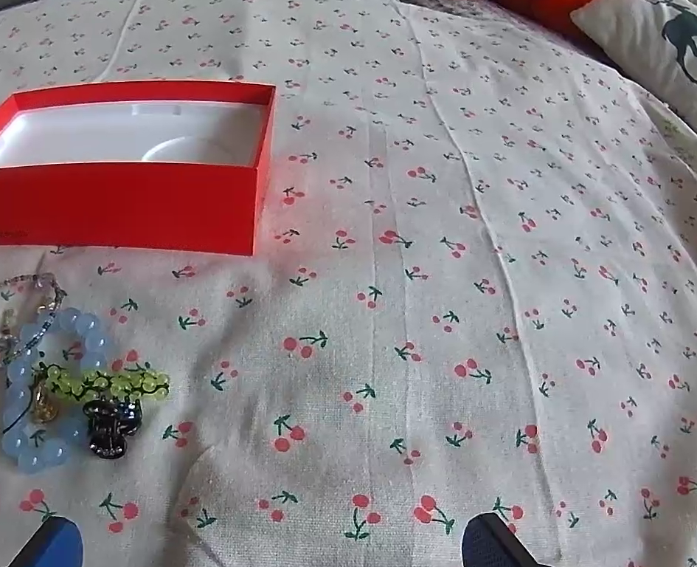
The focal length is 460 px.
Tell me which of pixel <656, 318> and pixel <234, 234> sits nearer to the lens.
pixel <234, 234>

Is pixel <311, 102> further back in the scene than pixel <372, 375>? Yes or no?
yes

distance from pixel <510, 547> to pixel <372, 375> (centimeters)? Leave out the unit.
11

